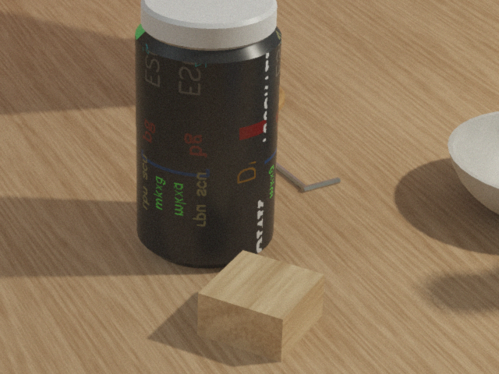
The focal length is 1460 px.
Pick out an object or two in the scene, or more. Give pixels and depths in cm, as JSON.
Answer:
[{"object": "jar", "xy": [207, 128], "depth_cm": 77.0}, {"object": "block", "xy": [260, 305], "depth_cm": 74.0}]

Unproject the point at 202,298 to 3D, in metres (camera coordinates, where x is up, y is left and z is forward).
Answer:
(-0.057, 0.024, 0.748)

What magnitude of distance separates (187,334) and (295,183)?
17.7 centimetres

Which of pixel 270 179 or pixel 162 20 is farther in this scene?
pixel 270 179

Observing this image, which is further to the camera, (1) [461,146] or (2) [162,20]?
(1) [461,146]

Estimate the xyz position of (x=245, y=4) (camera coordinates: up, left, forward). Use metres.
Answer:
(0.097, 0.002, 0.772)

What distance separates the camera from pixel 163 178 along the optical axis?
31.17 inches

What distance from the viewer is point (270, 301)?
743 millimetres

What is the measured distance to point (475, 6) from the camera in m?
1.184

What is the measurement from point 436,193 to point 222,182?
175mm

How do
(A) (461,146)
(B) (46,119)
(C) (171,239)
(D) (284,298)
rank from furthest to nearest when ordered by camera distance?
(B) (46,119), (A) (461,146), (C) (171,239), (D) (284,298)

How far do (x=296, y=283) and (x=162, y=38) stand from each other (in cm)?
14.5

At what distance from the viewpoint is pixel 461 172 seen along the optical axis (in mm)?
858

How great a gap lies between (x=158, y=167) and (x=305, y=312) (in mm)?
114

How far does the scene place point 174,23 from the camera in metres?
0.750

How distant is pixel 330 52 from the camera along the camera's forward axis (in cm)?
109.2

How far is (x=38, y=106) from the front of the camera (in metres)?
0.996

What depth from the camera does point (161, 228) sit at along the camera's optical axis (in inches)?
31.80
